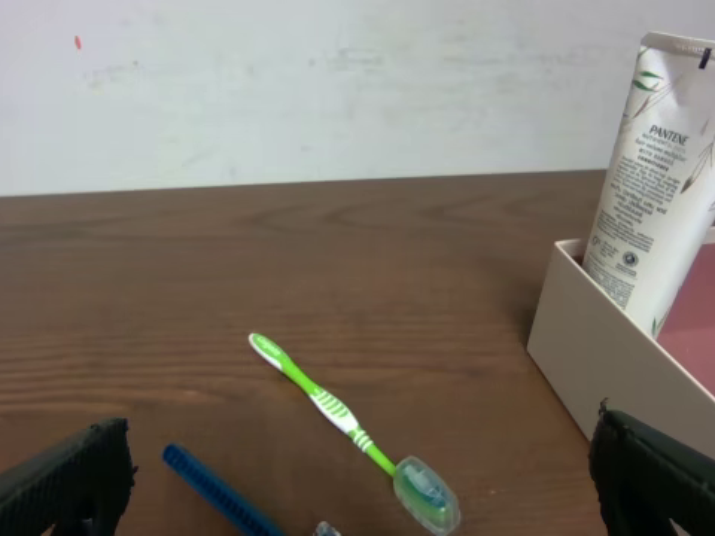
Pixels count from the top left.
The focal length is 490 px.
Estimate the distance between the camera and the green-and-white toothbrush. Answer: 29cm.
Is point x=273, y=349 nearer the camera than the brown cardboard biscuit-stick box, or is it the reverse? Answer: I can't see the brown cardboard biscuit-stick box here.
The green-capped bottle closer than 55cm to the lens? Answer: This image doesn't seem to have a green-capped bottle in it.
